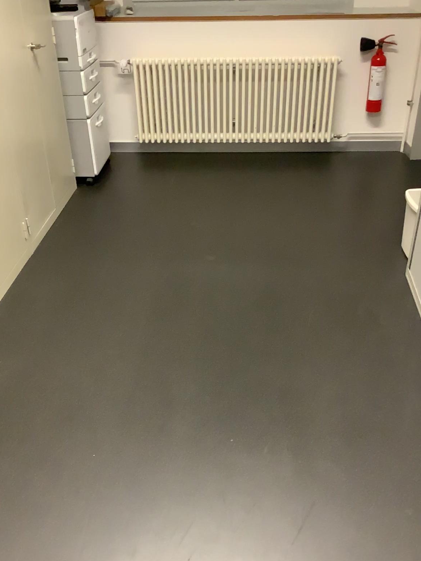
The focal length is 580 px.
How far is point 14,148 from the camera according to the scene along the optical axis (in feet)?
9.37

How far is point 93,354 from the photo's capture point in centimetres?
235

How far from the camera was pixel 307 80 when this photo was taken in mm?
4221

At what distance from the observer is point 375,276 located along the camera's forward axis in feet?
9.36

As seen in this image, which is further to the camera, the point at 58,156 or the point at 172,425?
the point at 58,156

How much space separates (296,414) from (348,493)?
1.20 feet

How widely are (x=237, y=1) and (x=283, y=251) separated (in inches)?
103

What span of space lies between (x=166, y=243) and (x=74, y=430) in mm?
1454

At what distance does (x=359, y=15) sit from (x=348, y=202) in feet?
5.11

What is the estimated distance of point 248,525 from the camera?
5.37 feet

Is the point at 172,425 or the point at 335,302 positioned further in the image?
the point at 335,302

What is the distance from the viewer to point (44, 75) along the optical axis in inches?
133

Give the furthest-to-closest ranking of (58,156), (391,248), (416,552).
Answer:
(58,156) > (391,248) > (416,552)

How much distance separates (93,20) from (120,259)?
1870 millimetres

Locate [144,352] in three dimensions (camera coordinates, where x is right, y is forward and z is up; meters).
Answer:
(-0.27, 2.37, -0.29)

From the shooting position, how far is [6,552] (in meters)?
1.58

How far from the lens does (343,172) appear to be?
4141 millimetres

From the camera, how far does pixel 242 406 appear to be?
2.08 metres

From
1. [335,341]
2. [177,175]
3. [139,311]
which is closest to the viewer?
[335,341]

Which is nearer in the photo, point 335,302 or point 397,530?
point 397,530

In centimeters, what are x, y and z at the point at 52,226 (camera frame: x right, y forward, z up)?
(-93, 343, 32)

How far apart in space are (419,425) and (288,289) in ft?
3.22

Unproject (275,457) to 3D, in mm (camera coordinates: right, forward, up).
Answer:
(211, 1859, -577)
